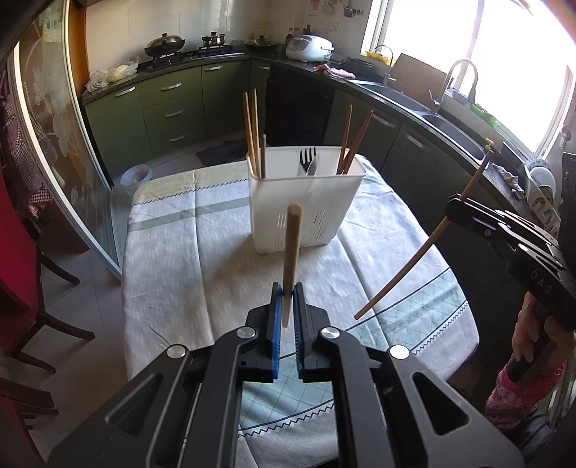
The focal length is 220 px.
Question: Estimate the distance from the camera to point (x=179, y=332).
Answer: 26.5 centimetres

Question: What's the depth of point (x=117, y=157) in this frame?
Answer: 124.7 centimetres

Question: what is distance of point (x=198, y=364) to the camera
Answer: 6.6 centimetres

Question: depth of point (x=144, y=90)
Answer: 102.4 centimetres

Question: What depth would a depth sensor at the camera report for point (x=318, y=363)?
Answer: 6.9 centimetres

Question: What's the depth of point (x=413, y=279) in this frame?
Answer: 35.9 centimetres

Question: What depth does the camera see point (x=269, y=364) at?
Answer: 6.9 centimetres

